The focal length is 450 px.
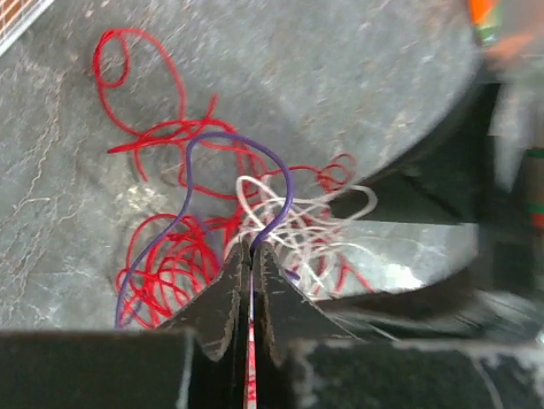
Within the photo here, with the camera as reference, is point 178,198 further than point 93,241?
Yes

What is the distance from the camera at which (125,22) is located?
24.1 cm

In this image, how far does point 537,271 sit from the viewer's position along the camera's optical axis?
0.450 feet

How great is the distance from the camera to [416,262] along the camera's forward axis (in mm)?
350

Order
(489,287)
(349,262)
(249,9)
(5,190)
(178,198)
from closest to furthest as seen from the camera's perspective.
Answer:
1. (489,287)
2. (5,190)
3. (178,198)
4. (249,9)
5. (349,262)

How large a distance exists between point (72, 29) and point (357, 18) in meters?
0.196

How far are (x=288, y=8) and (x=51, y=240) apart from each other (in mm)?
205

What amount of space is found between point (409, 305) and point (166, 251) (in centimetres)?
13.7

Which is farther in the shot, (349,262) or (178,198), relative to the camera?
(349,262)

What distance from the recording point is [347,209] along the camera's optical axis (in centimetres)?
26.0

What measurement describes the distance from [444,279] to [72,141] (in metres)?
0.186

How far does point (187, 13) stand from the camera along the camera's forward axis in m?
0.259

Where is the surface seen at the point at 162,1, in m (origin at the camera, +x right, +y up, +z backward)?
(-0.063, 0.116, -0.252)

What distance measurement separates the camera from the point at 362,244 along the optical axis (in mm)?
324

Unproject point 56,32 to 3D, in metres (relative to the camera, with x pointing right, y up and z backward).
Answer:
(-0.110, 0.088, -0.224)

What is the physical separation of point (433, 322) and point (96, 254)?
166mm

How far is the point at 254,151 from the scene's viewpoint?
0.920 ft

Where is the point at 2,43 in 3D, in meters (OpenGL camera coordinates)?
(-0.129, 0.077, -0.208)

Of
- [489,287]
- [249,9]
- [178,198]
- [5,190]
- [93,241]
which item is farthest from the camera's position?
[249,9]

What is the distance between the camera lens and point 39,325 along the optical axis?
21.9cm

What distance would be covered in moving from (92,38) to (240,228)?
134 mm

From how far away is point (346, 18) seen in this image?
1.047 feet
